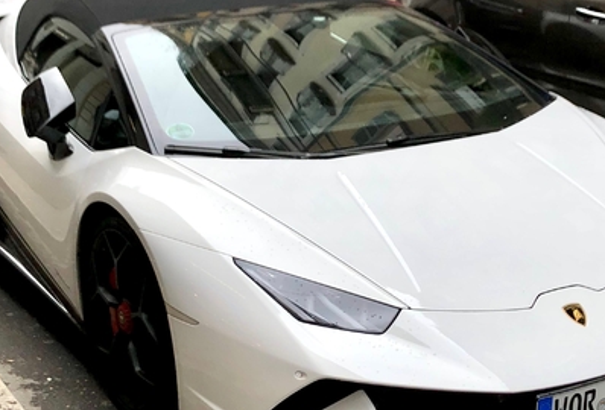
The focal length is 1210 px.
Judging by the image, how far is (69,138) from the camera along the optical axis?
13.7 feet

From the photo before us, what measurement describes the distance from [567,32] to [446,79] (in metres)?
2.10

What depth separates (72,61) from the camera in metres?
4.43

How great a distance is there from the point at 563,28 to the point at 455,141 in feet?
8.36

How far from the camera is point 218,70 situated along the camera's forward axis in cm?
410

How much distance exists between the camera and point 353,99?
13.3 ft

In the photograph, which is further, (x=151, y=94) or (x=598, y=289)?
(x=151, y=94)

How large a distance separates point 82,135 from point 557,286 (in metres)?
1.73

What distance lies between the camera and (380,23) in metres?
4.58

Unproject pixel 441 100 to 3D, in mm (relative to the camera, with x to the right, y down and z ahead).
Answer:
(480, -359, 4170)

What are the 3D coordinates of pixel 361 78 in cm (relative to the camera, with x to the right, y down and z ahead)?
(20, -44, 419)

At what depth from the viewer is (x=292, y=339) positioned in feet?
10.1

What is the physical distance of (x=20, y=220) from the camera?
4.52m

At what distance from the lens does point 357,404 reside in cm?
306

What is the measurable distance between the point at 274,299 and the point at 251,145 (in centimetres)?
76

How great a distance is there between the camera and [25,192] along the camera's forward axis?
4.42 m

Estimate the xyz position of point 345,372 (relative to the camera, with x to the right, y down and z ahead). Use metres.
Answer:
(0.11, 0.42, 3.02)

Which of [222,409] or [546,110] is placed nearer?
[222,409]

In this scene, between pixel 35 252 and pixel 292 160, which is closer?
pixel 292 160

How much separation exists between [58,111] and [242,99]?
632 millimetres

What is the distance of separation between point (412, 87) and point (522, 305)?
124cm
